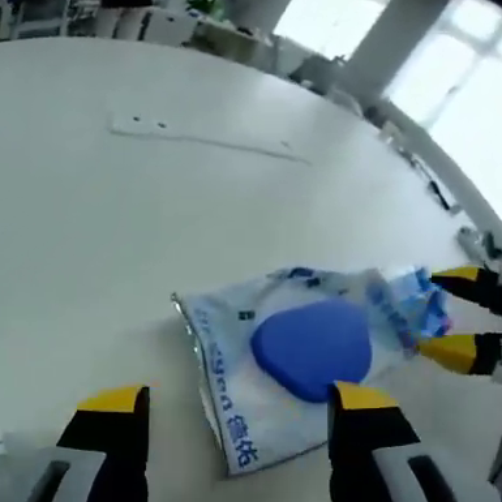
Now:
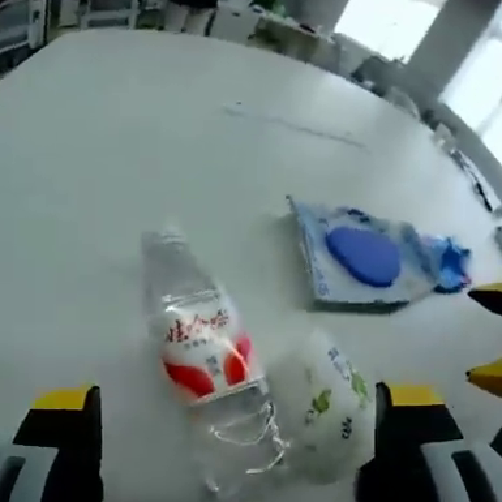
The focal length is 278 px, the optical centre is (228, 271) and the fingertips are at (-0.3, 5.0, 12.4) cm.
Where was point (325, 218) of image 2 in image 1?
[248, 308]
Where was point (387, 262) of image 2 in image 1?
[351, 350]
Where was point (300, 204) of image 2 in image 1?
[202, 298]
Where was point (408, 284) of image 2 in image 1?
[382, 374]
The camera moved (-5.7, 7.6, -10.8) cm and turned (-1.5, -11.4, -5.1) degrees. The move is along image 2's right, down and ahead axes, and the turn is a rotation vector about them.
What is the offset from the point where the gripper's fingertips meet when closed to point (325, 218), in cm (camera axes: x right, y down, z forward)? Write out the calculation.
In image 1: (248, 308)
Lens distortion: small
With the camera's turn undone = (248, 308) rotated by (1.5, 11.4, 5.1) degrees = (302, 306)
Disparity in y = 306 − 218 = 88 px
Pixels from centre = 306 − 271 = 35 px
Depth = (focal length × move down − pixels from centre × move ahead) ÷ disparity = (278 × 7.6 − 35 × (-10.8)) ÷ 88 = (2112.8 − (-378)) ÷ 88 = 2490.8 ÷ 88 = 28.3 cm
Right of the camera ≈ 10.4 cm
Down from the camera ≈ -5.7 cm
From the fingertips = (right, down, depth) − fingertips = (10.4, -5.7, 28.3) − (-0.3, 5.0, 12.4) = (10.7, -10.7, 15.9) cm
If I closed now, would that point be between the fingertips? no
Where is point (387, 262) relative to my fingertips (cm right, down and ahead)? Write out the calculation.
In image 1: (351, 350)
Lens distortion: too large to triangulate
Depth by eye ≈ 27.9 cm
Right of the camera ≈ 18.1 cm
Down from the camera ≈ -1.0 cm
From the fingertips = (right, down, depth) − fingertips = (18.1, -1.0, 27.9) − (-0.3, 5.0, 12.4) = (18.4, -6.0, 15.5) cm
If I closed now, would that point be between the fingertips? no
